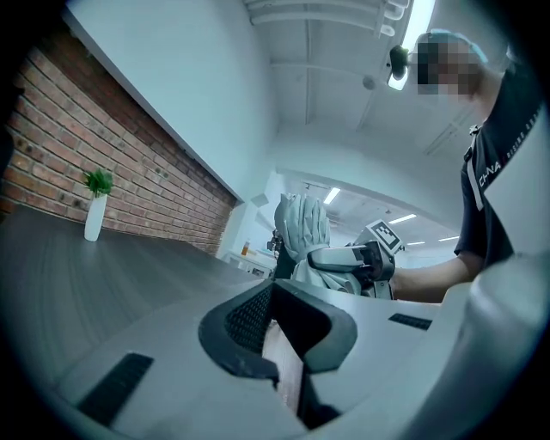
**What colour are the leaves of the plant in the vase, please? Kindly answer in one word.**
Green

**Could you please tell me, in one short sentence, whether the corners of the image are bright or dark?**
The corners of the image are dark.

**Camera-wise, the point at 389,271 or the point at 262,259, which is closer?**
The point at 389,271

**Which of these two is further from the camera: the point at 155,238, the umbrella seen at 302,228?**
The point at 155,238

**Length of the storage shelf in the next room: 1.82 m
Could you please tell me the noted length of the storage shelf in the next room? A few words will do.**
1.82 m

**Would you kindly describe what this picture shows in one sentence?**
A wide-angle view from a gripper shows a person with a blurred face beside a bundle of pale, pleated fabric, with a potted plant in a vase near a brick wall on the left.

